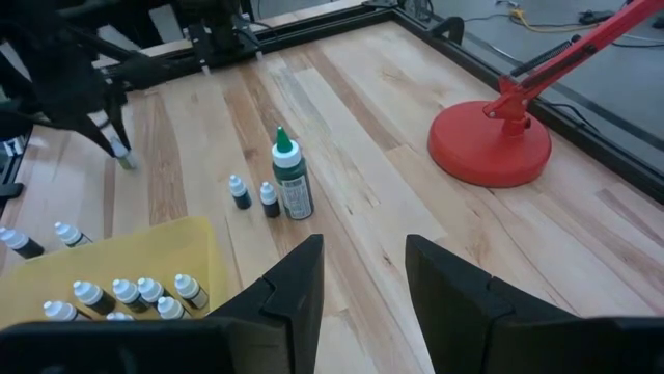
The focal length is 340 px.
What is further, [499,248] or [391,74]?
[391,74]

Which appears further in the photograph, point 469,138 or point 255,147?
point 255,147

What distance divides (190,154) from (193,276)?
21.0 cm

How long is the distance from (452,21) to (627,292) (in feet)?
1.74

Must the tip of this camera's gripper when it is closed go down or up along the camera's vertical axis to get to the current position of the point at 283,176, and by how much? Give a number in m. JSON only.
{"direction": "up", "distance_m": 0.031}

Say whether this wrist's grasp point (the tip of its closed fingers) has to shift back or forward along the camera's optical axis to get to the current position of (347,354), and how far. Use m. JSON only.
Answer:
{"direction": "forward", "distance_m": 0.183}

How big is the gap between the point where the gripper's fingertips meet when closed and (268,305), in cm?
5.2

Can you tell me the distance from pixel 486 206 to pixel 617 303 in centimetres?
14.4

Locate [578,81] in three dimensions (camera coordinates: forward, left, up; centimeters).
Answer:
(207.1, -152.3, 66.3)

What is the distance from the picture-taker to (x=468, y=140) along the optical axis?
0.42m

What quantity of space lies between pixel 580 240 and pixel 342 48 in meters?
0.53

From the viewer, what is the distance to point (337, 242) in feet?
1.21

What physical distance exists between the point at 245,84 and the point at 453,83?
364mm

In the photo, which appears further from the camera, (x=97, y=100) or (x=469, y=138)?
(x=469, y=138)

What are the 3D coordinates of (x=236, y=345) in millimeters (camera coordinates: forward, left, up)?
(36, 10, -17)

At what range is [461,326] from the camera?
0.07 m

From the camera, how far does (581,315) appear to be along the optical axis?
29.6 centimetres

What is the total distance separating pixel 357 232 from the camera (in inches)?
14.81

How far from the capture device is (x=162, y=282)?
0.34 meters

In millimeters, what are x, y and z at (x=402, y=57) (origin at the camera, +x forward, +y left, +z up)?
(631, -129, 245)

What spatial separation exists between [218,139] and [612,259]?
505 mm

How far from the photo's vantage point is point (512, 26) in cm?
261.7

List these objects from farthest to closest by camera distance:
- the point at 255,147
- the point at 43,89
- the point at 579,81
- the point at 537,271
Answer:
the point at 579,81 > the point at 255,147 > the point at 43,89 > the point at 537,271

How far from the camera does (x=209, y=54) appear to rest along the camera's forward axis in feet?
2.12

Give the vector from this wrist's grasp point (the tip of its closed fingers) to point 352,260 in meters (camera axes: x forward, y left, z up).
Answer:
(0.244, -0.010, -0.056)

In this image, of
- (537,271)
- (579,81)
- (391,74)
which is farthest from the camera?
(579,81)

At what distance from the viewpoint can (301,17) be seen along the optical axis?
77.2 centimetres
